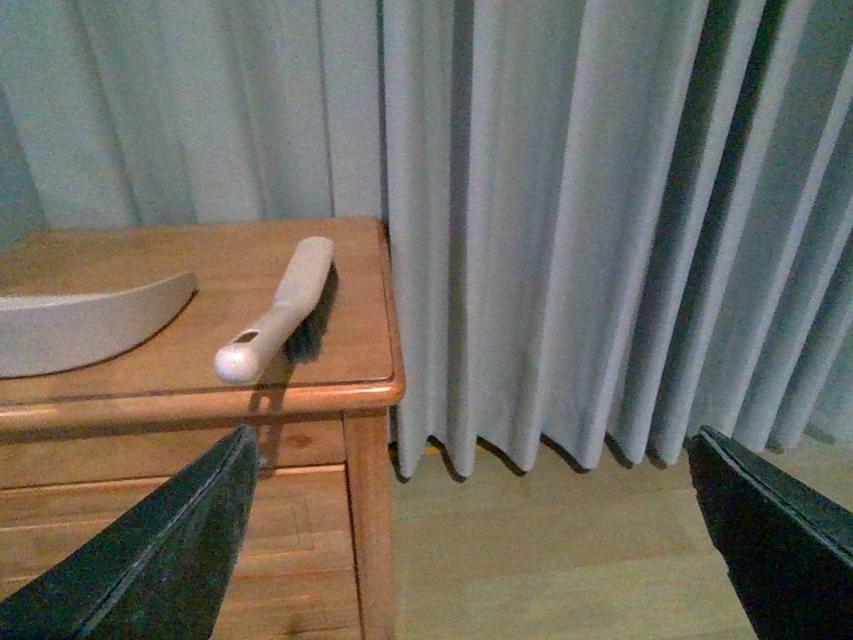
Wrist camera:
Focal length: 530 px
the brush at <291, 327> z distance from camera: 15.9 inches
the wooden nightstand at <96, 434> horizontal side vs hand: left
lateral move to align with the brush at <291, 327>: 4.4 inches to the left
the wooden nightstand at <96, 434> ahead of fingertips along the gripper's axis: 9.6 inches
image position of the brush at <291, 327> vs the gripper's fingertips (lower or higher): higher
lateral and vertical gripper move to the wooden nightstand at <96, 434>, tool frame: 10.7 inches to the left, 8.5 inches down
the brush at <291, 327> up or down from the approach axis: down
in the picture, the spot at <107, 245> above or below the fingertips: above
